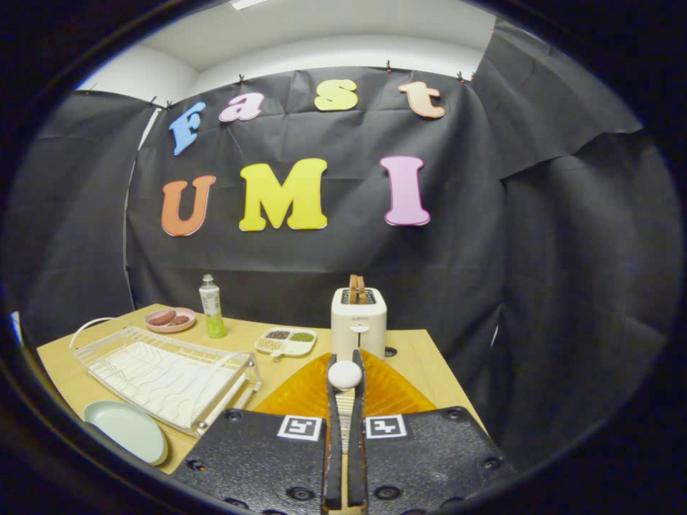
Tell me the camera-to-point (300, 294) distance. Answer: It's about 809 millimetres away.
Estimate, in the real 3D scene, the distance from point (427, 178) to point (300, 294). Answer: ~665 millimetres
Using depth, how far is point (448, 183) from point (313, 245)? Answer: About 567 millimetres.
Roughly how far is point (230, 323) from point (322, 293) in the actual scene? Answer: Straight line: 351 millimetres.
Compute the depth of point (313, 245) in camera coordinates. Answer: Its depth is about 800 millimetres.
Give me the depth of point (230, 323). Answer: Maybe 696 millimetres.
